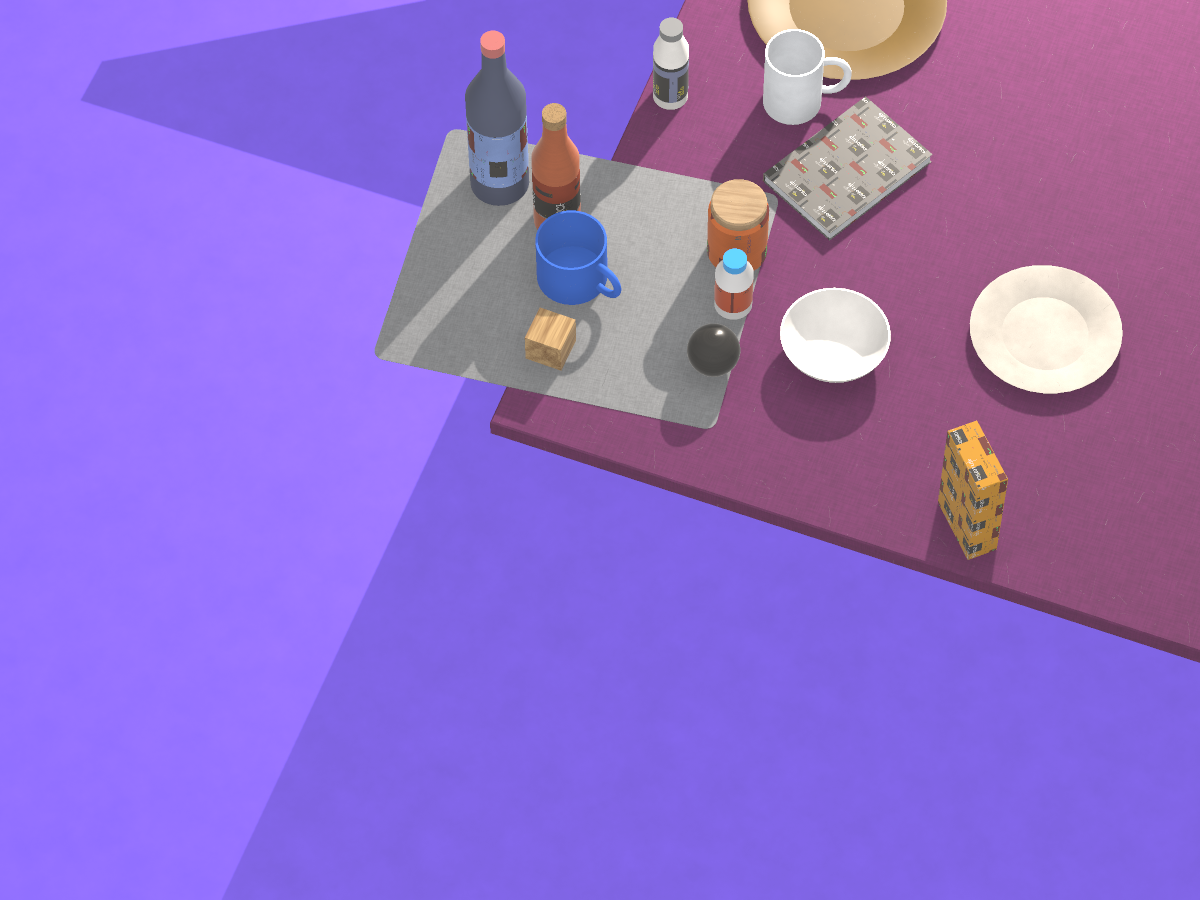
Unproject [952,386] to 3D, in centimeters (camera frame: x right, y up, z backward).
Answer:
(43.9, 7.9, -485.4)

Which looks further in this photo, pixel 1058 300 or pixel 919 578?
pixel 919 578

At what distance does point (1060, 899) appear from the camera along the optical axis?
17.889ft

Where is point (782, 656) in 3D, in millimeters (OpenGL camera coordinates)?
(265, -299, -5653)

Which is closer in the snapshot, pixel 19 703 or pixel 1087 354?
pixel 1087 354

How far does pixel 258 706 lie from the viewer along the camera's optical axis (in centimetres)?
561.7

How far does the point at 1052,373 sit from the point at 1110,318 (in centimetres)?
10.9

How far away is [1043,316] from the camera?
16.082 ft

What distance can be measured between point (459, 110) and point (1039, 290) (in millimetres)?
1499

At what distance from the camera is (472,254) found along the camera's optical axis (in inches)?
195.28

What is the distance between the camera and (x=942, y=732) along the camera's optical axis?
558.8 centimetres

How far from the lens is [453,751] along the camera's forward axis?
557.8cm

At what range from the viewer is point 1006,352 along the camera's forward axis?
487.3cm

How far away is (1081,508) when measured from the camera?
4.763 meters

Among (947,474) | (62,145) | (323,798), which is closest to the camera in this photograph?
(947,474)

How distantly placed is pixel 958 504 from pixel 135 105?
1982mm

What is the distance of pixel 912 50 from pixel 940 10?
7.5cm

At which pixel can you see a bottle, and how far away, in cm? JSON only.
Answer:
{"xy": [670, 65], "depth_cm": 499.2}
